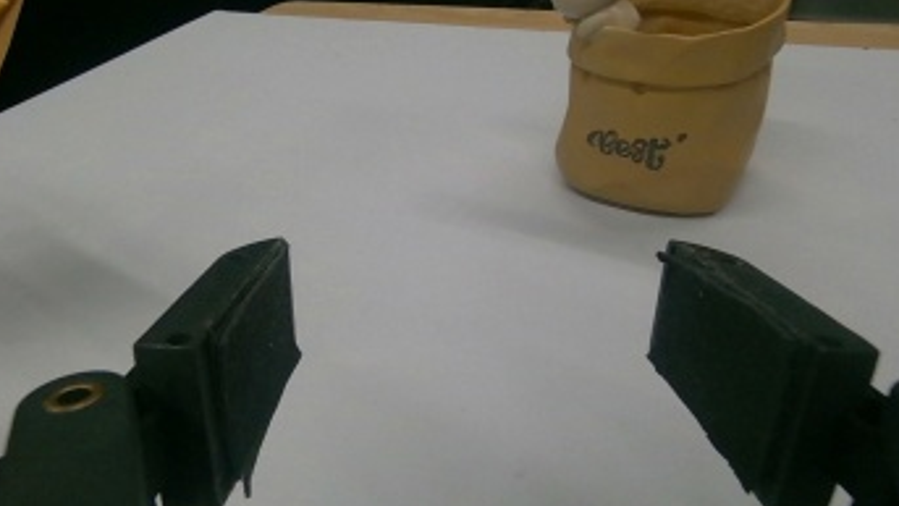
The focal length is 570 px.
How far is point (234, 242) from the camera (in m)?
0.280
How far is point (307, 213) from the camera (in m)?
0.290
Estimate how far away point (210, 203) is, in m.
0.314
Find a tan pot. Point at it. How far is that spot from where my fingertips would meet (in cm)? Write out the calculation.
Where the fingertips would meet: pixel (473, 297), depth ≈ 11.2 cm
Tan pot: pixel (667, 79), depth ≈ 20.1 cm
Ahead = object depth − fingertip depth = 20.1 − 11.2 = 8.9 cm
Right of the fingertips ≈ 7.6 cm
Down from the fingertips ≈ -7.2 cm
Straight-line distance = √(ahead² + right² + down²) = √(8.9² + 7.6² + (-7.2)²) = 13.7 cm
